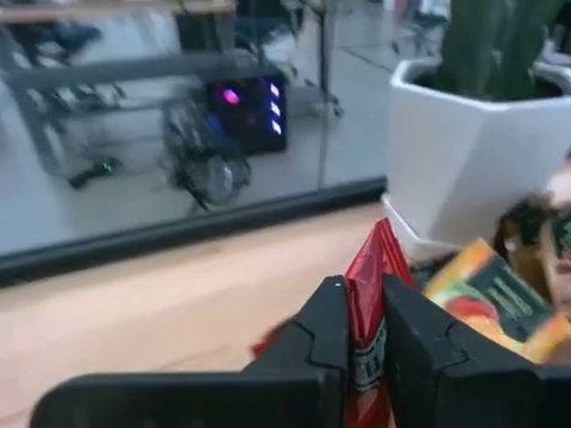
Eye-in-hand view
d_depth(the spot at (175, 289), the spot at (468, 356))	9.8 inches
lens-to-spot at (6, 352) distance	10.5 inches
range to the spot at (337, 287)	3.7 inches
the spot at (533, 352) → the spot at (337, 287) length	5.9 inches
